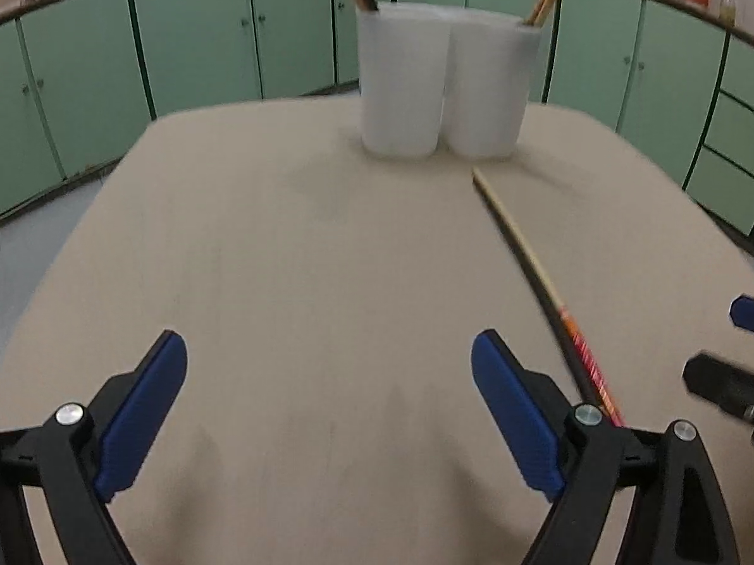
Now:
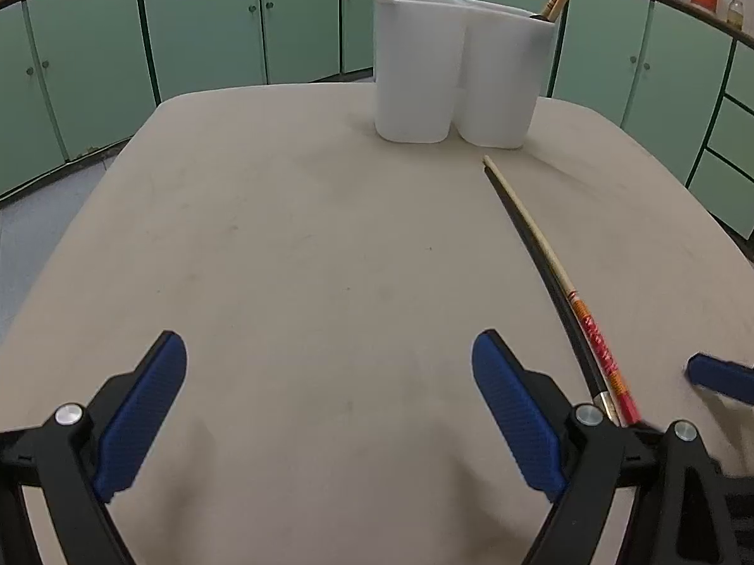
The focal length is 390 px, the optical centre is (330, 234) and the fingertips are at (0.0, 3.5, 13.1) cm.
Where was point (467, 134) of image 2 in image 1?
[456, 145]
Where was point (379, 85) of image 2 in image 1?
[364, 100]
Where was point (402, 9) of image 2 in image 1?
[383, 23]
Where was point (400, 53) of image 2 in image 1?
[384, 67]
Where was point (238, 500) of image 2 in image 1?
[237, 509]
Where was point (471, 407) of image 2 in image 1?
[468, 414]
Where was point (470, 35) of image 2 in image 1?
[454, 46]
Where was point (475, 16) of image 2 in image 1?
[458, 26]
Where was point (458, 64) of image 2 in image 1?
[443, 75]
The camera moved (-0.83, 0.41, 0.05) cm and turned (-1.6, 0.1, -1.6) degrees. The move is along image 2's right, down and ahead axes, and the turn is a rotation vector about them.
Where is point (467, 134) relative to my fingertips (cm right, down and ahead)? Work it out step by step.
Match in image 1: (456, 145)
Lens distortion: small
With the camera's turn undone = (456, 145) rotated by (1.6, -0.1, 1.6) degrees = (459, 137)
Shift in x = 459 − 467 = -8 px, too small to triangulate
Estimated depth ≈ 32.0 cm
Right of the camera ≈ 12.1 cm
Down from the camera ≈ -8.8 cm
From the fingertips = (right, down, depth) − fingertips = (12.1, -8.8, 32.0) − (0.0, 3.5, 13.1) = (12.1, -12.3, 18.9) cm
Would the fingertips close on that exact spot? no
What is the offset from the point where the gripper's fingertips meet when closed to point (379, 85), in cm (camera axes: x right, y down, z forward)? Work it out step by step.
Match in image 1: (364, 100)
Lens distortion: too large to triangulate
Estimated depth ≈ 29.8 cm
Right of the camera ≈ 3.9 cm
Down from the camera ≈ -12.1 cm
From the fingertips = (right, down, depth) − fingertips = (3.9, -12.1, 29.8) − (0.0, 3.5, 13.1) = (3.9, -15.6, 16.7) cm
Would the fingertips close on that exact spot? no
